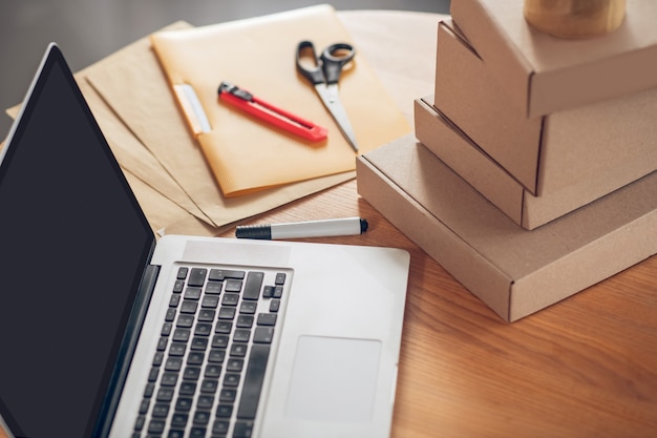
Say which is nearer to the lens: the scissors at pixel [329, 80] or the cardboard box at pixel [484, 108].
The cardboard box is closer.
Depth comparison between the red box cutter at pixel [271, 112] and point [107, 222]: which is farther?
That's the red box cutter at pixel [271, 112].
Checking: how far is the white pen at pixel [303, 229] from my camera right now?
That's 1.34 metres.
